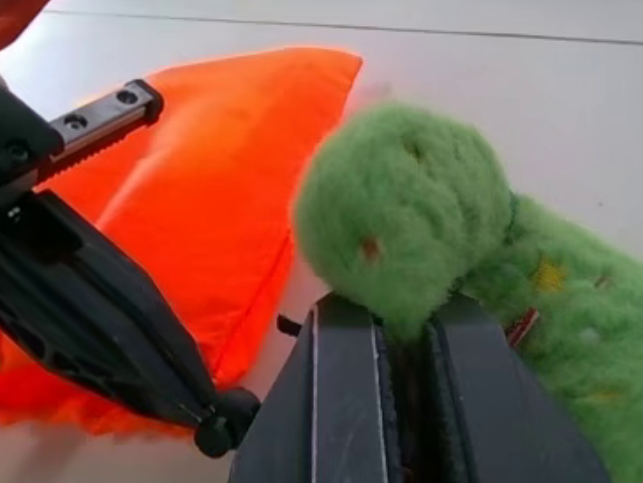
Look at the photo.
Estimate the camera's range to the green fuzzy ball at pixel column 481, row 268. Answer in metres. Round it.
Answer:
0.10 m.
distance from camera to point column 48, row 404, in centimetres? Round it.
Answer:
20 cm.
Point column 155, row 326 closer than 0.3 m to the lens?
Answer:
Yes.
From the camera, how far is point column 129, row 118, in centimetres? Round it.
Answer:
20 cm.
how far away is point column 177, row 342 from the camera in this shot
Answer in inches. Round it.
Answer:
6 in.
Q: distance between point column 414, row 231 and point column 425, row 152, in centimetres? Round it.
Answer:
1 cm.
